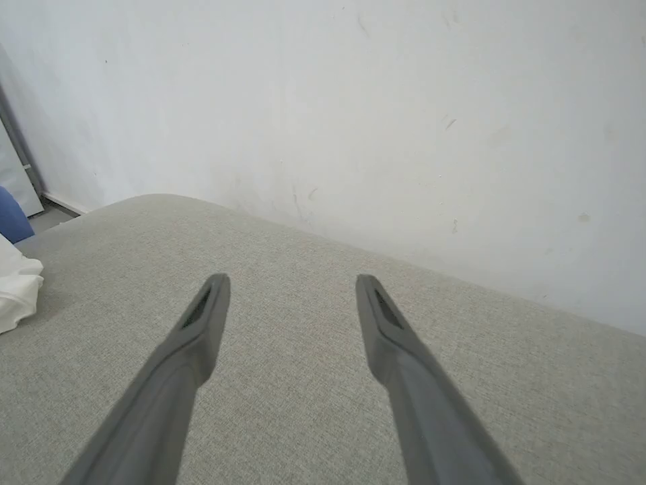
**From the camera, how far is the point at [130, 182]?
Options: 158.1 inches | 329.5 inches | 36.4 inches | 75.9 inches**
36.4 inches

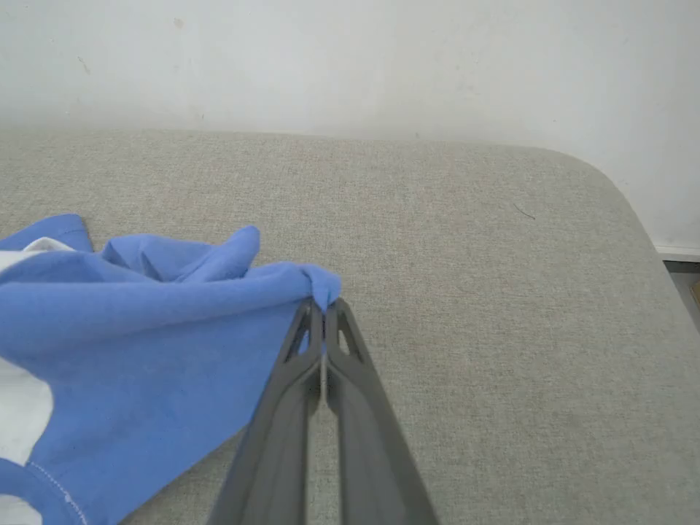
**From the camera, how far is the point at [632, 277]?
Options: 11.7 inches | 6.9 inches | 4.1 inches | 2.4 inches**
11.7 inches

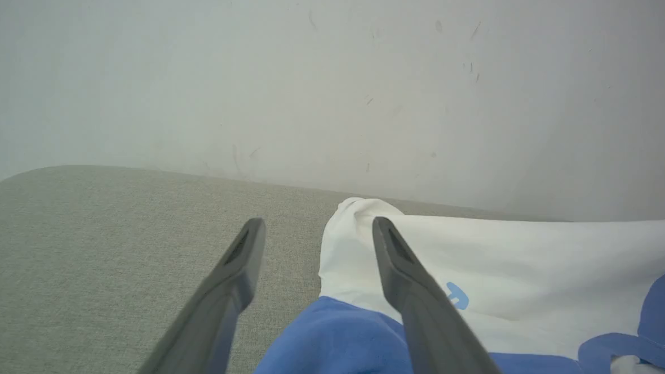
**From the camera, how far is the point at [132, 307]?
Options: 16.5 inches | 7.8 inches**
7.8 inches

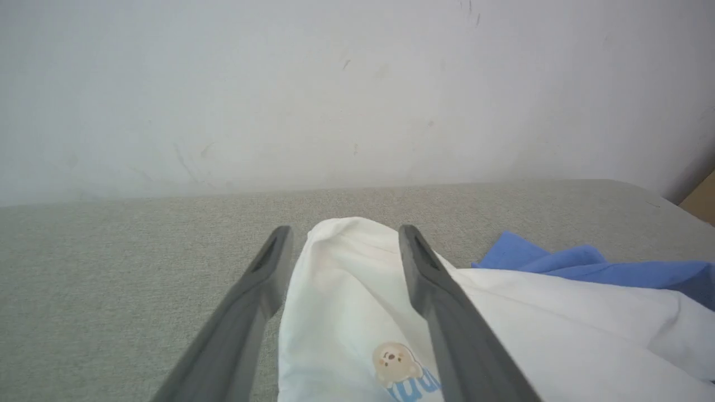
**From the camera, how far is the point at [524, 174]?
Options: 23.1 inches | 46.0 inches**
23.1 inches

